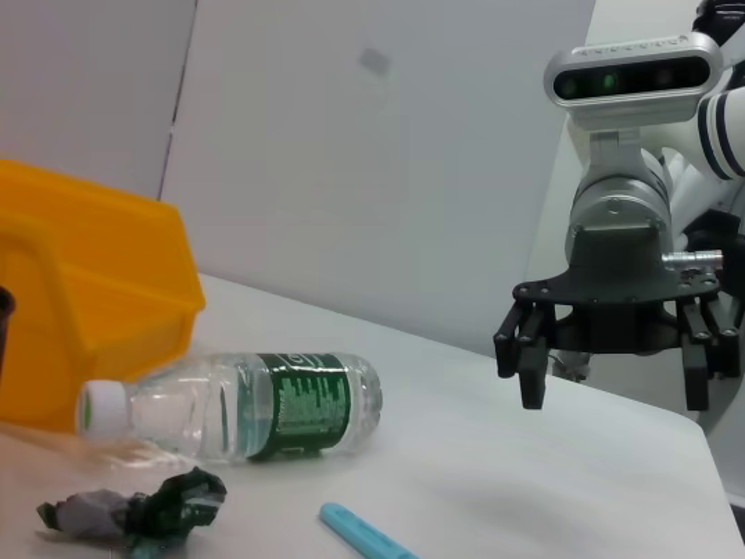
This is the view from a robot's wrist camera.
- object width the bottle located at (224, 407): 2.4 inches
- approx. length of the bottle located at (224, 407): 7.2 inches
